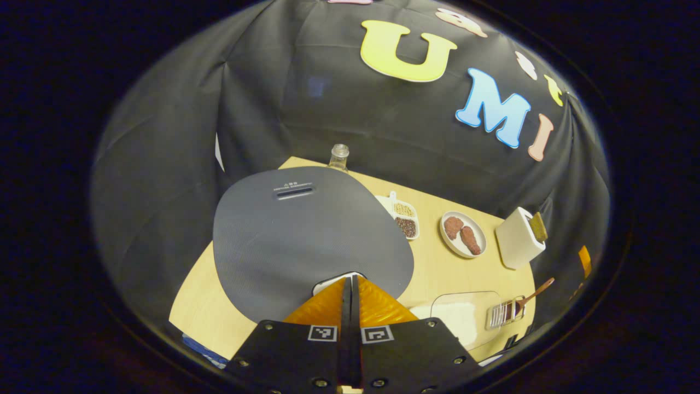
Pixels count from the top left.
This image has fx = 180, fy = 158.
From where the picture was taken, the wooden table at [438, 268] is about 16 inches away.
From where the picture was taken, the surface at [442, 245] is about 19 inches away.
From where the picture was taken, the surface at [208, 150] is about 19 inches away.
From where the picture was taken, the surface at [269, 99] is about 19 inches away.
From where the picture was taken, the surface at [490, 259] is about 18 inches away.
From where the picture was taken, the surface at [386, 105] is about 19 inches away.
